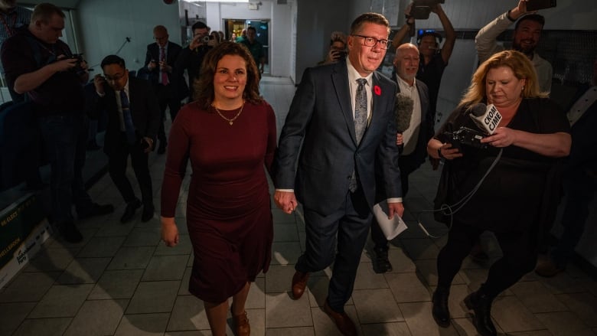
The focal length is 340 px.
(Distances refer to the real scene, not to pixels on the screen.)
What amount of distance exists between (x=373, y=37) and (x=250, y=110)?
710 mm

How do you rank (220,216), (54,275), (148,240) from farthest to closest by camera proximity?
1. (148,240)
2. (54,275)
3. (220,216)

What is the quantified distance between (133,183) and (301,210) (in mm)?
2183

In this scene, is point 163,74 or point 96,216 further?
point 163,74

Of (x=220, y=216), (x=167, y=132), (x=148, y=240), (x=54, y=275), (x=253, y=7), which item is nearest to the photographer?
(x=220, y=216)

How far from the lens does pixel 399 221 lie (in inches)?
82.7

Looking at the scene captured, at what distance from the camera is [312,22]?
1130cm

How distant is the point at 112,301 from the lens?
238 centimetres

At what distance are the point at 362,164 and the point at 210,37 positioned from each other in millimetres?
3591

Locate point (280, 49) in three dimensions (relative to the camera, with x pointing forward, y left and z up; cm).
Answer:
(1403, 74, 486)

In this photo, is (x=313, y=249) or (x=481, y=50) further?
(x=481, y=50)

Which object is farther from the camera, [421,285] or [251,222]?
[421,285]

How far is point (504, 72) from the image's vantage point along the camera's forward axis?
1783 millimetres

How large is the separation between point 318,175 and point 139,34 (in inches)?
292

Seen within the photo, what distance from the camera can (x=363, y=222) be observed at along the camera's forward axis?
2.04 metres

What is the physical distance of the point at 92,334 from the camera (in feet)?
6.96

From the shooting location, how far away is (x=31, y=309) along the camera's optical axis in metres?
2.30

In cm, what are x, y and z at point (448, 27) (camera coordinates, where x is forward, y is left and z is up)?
(347, -152, 143)

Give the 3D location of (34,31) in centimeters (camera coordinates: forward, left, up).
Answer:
(264, 204, 105)

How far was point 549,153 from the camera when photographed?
1740 millimetres

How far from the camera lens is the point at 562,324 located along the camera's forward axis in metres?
2.33

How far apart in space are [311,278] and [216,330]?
98 centimetres

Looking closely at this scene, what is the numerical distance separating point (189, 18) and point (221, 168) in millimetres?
8656
